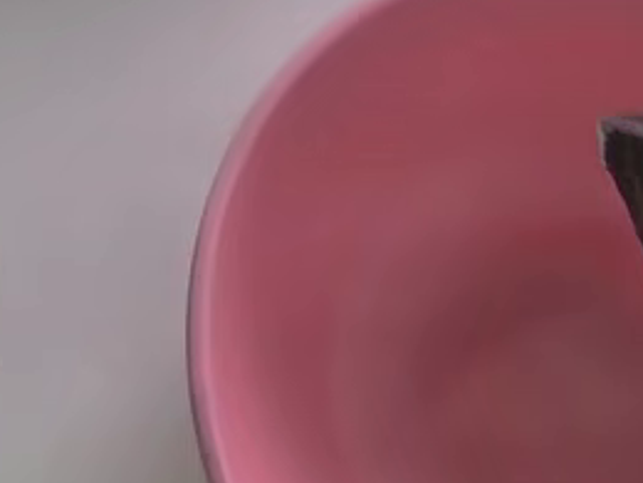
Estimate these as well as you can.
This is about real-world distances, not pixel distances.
est. distance the spot at (x=466, y=318) to the spot at (x=236, y=174)	6 centimeters
the spot at (x=290, y=97) vs the spot at (x=634, y=159) closest	the spot at (x=634, y=159)
point-to-point distance the spot at (x=634, y=159)–the spot at (x=290, y=92)	5 centimeters
